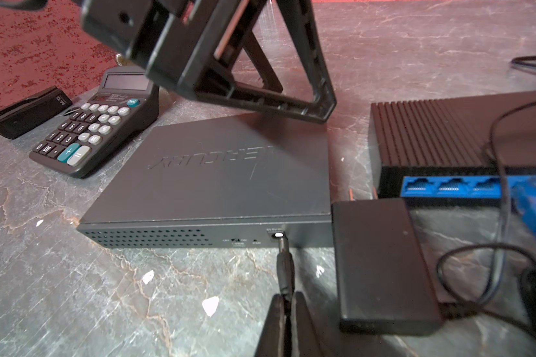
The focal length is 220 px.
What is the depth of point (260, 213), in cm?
11.4
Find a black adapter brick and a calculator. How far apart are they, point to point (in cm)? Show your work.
Black adapter brick: at (380, 262), depth ≈ 8.7 cm
Calculator: at (91, 127), depth ≈ 24.6 cm
Offset across the image ≈ 26.9 cm
Depth offset = 24.6 − 8.7 = 15.9 cm
Distance = √(offset across the image² + depth offset²) = √(26.9² + 15.9²) = 31.2 cm
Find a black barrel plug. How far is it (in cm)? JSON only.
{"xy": [285, 265], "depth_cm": 10.0}
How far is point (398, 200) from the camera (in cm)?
10.2
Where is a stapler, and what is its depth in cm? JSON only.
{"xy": [27, 112], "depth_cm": 34.0}
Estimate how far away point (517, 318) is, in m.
0.087
